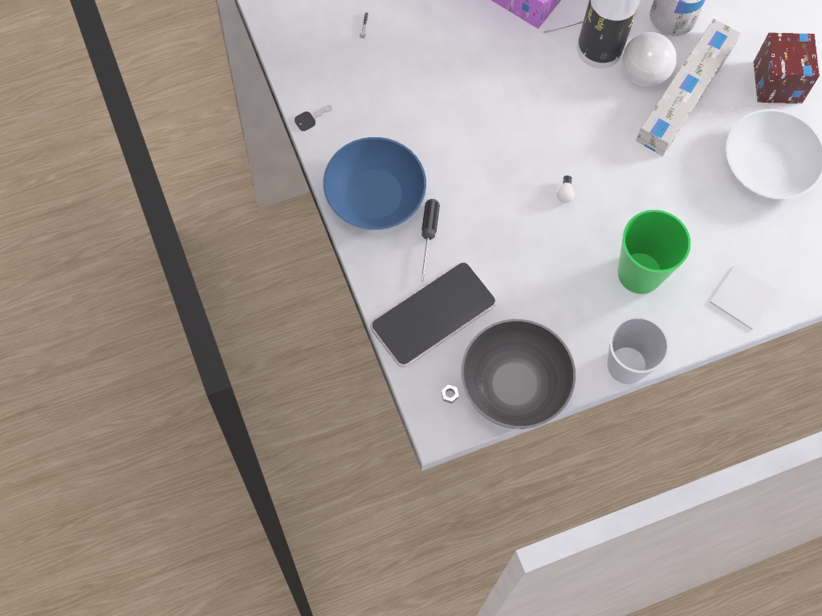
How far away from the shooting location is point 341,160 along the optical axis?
1682mm

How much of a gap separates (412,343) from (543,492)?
0.955 meters

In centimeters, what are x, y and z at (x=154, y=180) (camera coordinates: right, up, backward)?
(-21.3, 10.6, -105.6)

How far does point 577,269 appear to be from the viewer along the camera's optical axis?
166.5 centimetres

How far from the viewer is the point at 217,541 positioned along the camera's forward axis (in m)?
2.428

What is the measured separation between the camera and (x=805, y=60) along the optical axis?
1699mm

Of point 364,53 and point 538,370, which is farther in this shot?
point 364,53

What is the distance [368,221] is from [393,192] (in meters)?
0.057

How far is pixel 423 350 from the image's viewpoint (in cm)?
161.1

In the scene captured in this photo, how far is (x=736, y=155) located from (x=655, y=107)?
0.128 meters

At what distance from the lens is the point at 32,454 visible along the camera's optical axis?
2.477 meters

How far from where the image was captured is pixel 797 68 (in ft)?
5.559

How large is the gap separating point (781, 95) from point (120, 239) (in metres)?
1.436

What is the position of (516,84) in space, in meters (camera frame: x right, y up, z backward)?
(0.146, 0.309, -1.760)

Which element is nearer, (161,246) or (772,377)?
(161,246)

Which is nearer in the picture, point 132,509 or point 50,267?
point 132,509

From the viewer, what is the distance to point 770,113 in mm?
1718

